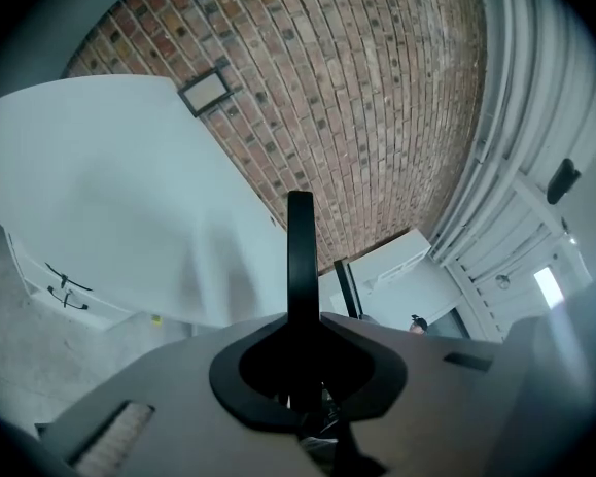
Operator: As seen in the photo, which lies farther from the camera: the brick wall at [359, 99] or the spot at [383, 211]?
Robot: spot at [383, 211]
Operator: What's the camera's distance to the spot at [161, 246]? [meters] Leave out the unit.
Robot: 0.169
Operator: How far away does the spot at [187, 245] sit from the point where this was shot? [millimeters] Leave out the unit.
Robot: 217
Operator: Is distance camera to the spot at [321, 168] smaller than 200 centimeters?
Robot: Yes.
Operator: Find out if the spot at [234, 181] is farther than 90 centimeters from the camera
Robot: No.
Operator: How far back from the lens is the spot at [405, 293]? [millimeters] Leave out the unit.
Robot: 2104
